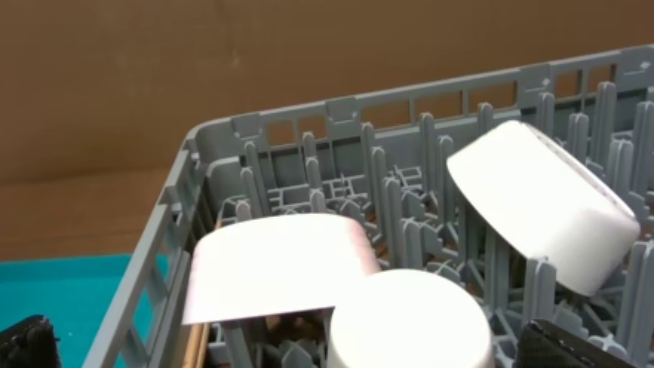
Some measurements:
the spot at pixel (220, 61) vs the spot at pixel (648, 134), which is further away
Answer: spot at pixel (220, 61)
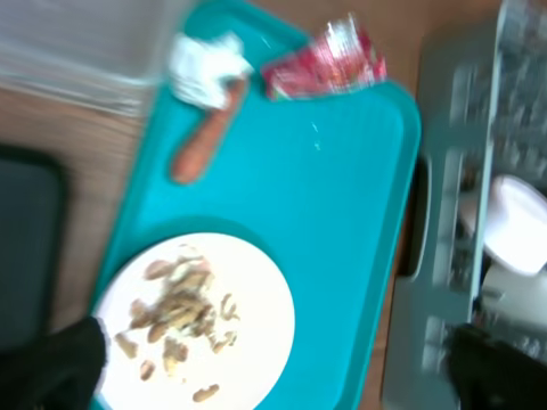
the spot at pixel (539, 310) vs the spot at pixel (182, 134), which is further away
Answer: spot at pixel (539, 310)
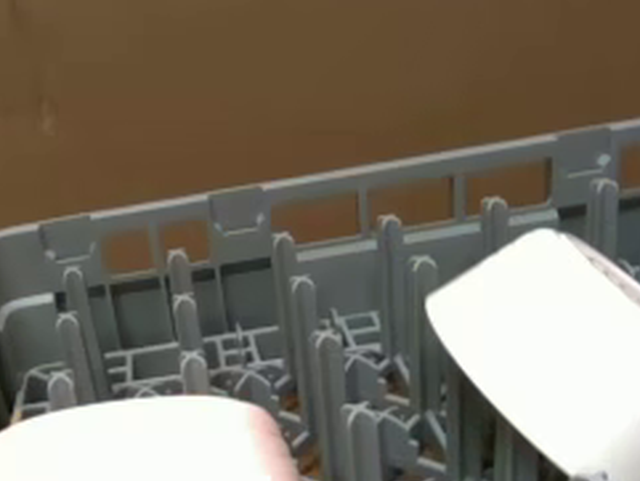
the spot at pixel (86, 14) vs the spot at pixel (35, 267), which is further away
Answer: spot at pixel (86, 14)
